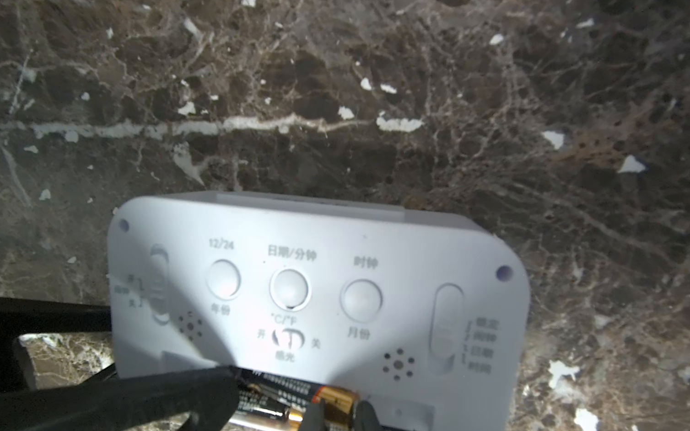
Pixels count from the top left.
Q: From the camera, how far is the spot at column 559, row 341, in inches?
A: 5.0 inches from the camera.
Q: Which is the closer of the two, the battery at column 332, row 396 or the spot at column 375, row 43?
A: The battery at column 332, row 396 is closer.
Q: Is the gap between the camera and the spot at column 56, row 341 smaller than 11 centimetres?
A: No.
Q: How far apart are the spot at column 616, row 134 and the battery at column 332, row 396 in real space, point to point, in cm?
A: About 13.3 centimetres apart.
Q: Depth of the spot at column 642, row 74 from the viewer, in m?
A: It's 0.115 metres away.
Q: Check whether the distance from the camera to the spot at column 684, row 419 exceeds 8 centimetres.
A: Yes.
